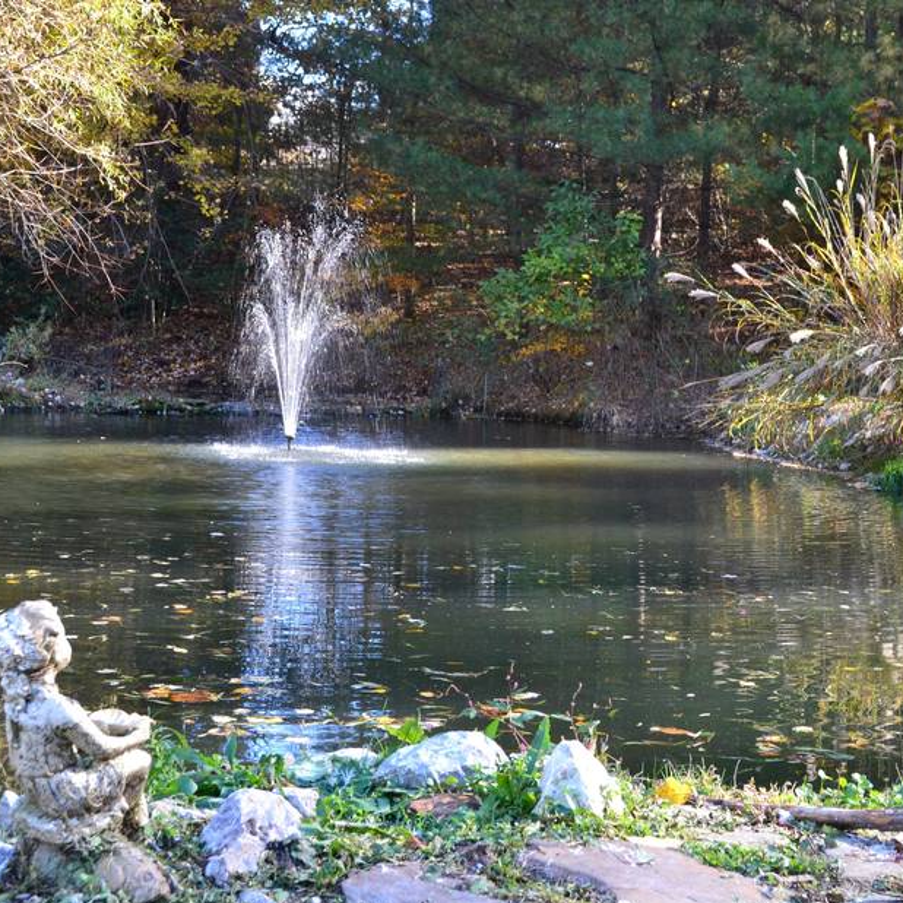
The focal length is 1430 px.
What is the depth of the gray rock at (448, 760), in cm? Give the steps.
Edge pixels: (374, 776), (506, 754)
True size ≈ 37.1 cm
Size in the image = √((506 - 374)² + (776 - 754)²) = 134 px
Distance from the camera = focal length × true size / size in the image = 1430 × 37.1 / 134 = 395.9 cm
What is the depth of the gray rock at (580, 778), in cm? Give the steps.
Edge pixels: (536, 804), (623, 804)
True size ≈ 22.4 cm
Size in the image = 623 - 536 = 87 px
Distance from the camera = focal length × true size / size in the image = 1430 × 22.4 / 87 = 368.2 cm
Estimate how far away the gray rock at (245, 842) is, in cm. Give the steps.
Edge pixels: (204, 873), (291, 803)
True size ≈ 25.6 cm
Size in the image = √((291 - 204)² + (873 - 803)²) = 112 px
Distance from the camera = focal length × true size / size in the image = 1430 × 25.6 / 112 = 326.9 cm
